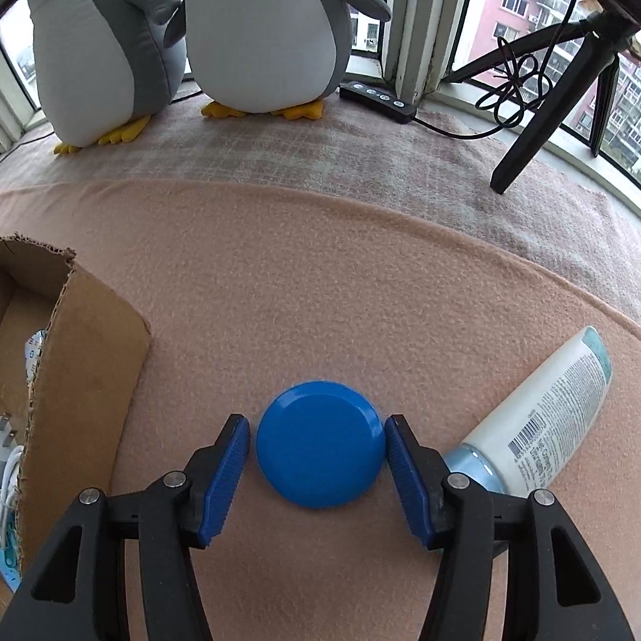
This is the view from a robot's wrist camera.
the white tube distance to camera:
0.094m
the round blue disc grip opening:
0.048m
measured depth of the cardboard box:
0.084m
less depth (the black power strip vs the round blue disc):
the round blue disc
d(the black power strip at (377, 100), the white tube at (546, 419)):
0.246m
